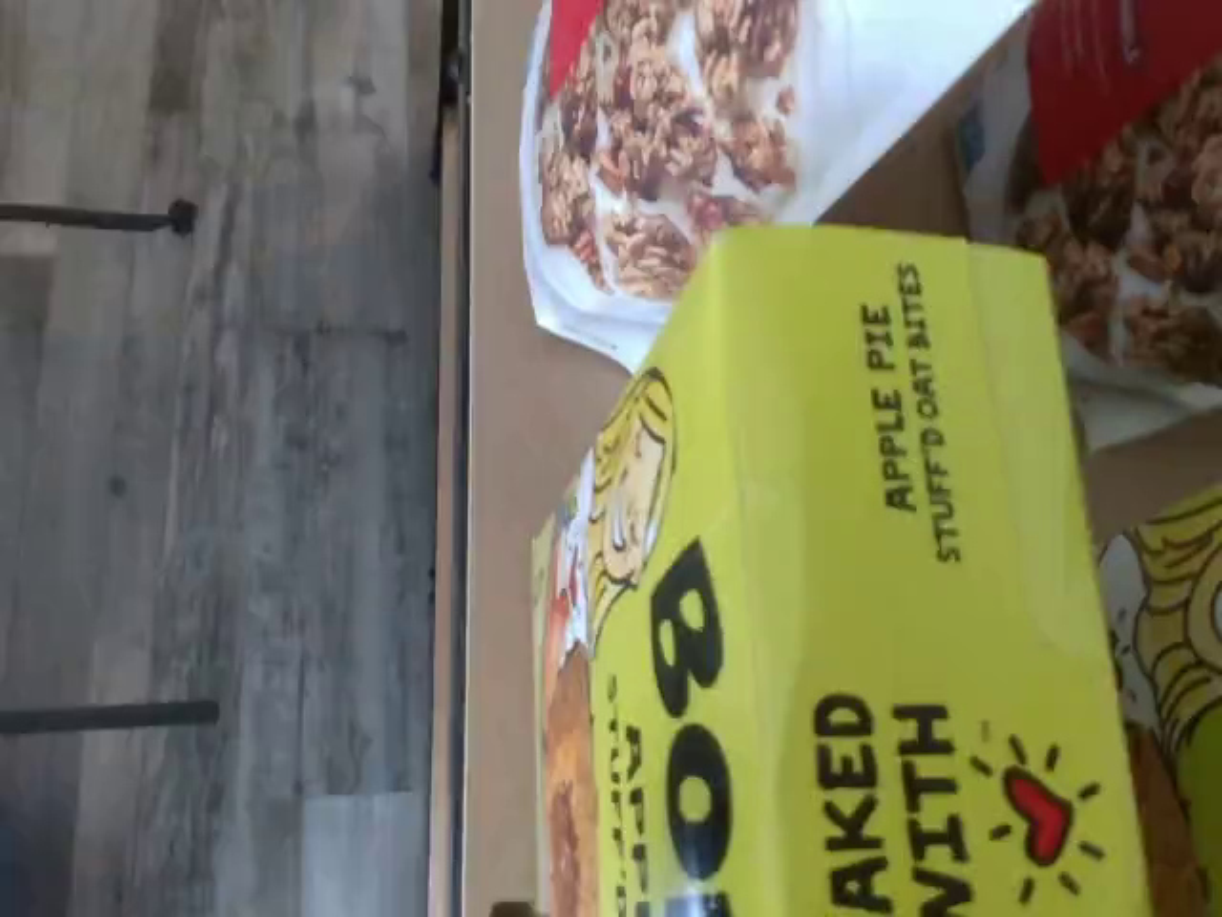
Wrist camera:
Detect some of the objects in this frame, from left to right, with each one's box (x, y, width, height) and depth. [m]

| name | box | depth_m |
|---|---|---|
| granola bag | [519, 0, 510, 369] | 0.237 |
| yellow snack box | [533, 227, 615, 690] | 0.135 |
| granola bag | [959, 0, 263, 445] | 0.289 |
| granola bag | [1100, 487, 122, 430] | 0.228 |

